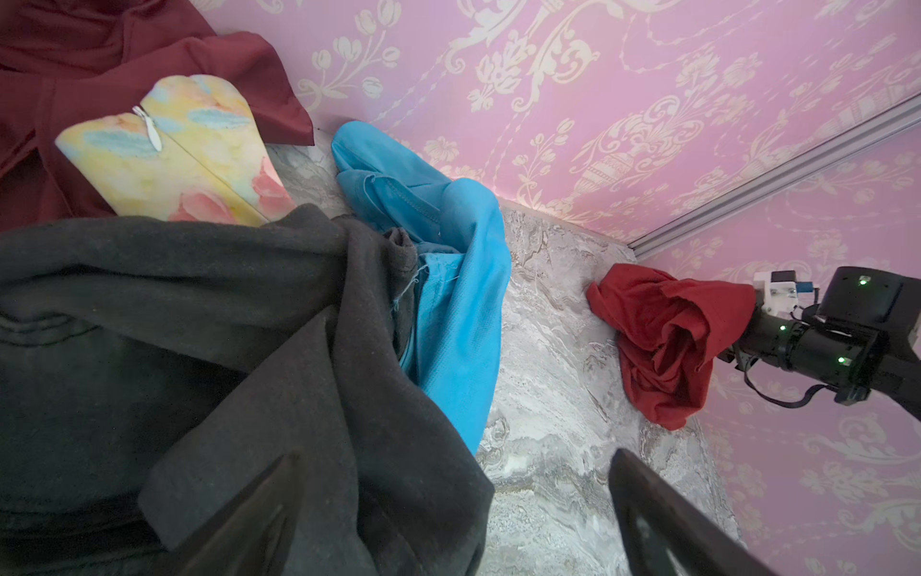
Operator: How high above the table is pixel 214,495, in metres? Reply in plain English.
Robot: It's 0.115 metres up.
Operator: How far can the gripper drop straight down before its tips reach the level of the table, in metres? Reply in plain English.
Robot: The drop is 0.205 metres.
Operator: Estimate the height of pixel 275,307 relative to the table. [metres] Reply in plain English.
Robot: Its height is 0.127 metres.
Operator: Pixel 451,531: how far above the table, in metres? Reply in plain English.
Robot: Its height is 0.163 metres.
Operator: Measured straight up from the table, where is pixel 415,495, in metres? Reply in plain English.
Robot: Its height is 0.152 metres.
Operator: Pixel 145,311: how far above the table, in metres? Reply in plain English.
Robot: It's 0.127 metres up.
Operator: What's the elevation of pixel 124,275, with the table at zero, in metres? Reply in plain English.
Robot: Its height is 0.131 metres.
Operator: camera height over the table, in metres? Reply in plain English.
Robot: It's 0.294 metres up.
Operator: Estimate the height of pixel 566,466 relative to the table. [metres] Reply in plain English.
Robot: It's 0.000 metres up.
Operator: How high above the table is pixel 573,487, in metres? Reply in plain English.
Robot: It's 0.000 metres up.
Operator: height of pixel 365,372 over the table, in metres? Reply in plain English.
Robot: Its height is 0.155 metres.
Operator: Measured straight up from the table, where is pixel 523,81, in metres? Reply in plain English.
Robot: It's 0.152 metres up.
